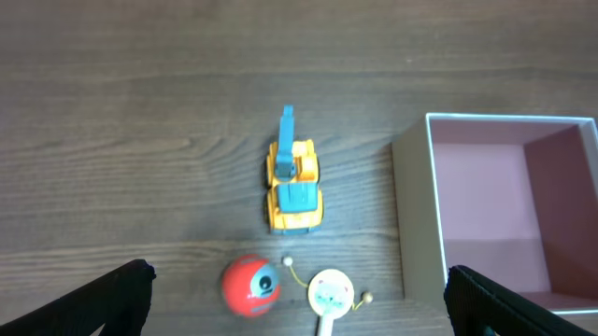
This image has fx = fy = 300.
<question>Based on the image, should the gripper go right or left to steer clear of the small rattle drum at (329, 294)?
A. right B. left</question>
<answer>B</answer>
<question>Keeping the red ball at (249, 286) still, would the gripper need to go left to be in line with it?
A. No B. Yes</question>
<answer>B</answer>
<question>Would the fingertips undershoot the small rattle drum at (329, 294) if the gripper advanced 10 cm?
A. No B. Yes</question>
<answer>B</answer>
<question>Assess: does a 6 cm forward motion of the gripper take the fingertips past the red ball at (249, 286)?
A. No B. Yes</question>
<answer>A</answer>
